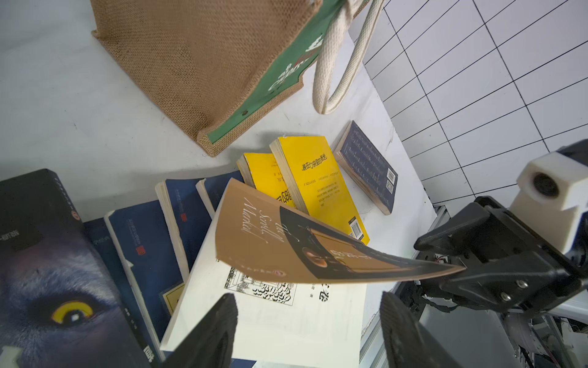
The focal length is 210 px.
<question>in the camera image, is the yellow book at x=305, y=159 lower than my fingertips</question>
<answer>Nope</answer>
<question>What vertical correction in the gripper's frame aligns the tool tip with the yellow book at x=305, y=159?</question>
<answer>Down by 2.6 centimetres</answer>
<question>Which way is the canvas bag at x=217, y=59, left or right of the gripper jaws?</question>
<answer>Left</answer>
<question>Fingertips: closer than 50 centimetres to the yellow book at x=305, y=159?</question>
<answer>Yep</answer>
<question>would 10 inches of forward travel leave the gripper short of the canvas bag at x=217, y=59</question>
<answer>Nope</answer>
